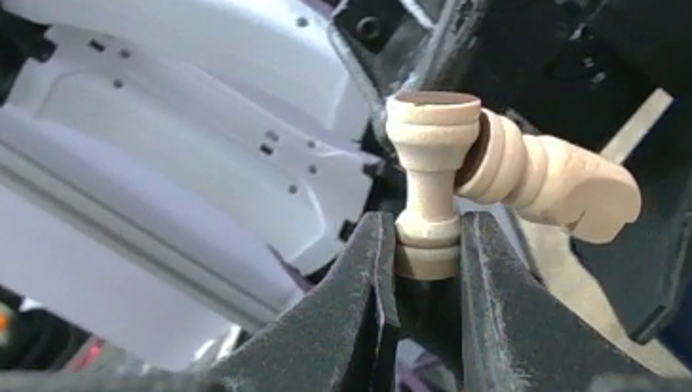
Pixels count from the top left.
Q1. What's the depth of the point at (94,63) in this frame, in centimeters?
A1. 43.1 cm

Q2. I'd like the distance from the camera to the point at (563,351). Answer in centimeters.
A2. 8.3 cm

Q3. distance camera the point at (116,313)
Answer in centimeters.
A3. 103.2 cm

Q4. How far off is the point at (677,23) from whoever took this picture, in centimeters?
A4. 23.8 cm

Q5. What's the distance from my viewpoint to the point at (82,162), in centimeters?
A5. 81.4 cm

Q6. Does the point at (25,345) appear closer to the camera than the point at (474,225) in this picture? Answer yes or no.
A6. no

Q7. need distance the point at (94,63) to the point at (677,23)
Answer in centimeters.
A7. 29.8 cm

